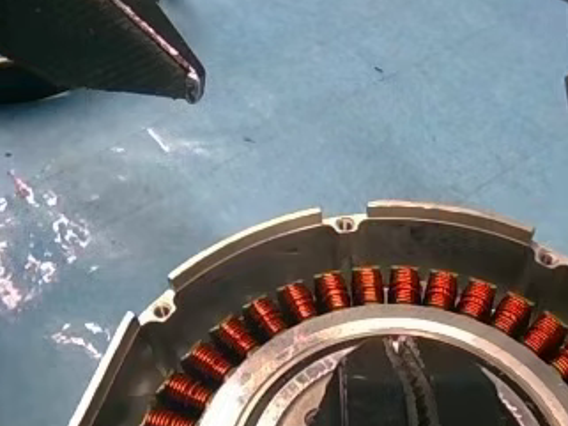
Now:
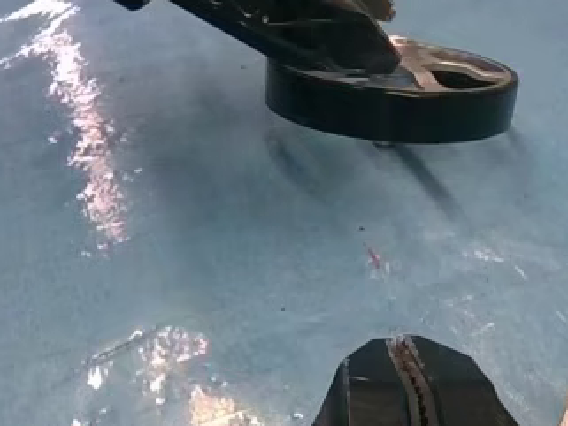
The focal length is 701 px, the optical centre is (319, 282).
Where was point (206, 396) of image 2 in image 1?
out of view
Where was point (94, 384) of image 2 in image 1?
out of view
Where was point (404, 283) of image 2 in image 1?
[50, 211]
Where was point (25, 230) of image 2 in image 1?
out of view
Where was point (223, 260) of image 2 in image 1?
out of view
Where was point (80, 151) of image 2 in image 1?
out of view
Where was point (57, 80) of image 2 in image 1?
out of view
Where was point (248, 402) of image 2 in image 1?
out of view
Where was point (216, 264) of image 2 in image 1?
out of view
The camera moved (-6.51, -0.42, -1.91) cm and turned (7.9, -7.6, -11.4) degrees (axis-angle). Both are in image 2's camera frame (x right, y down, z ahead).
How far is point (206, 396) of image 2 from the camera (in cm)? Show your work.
In image 1: out of view, so can't triangulate
Depth ~ 17.2 cm
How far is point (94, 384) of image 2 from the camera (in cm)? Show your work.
In image 1: out of view, so can't triangulate
Depth ~ 17.4 cm
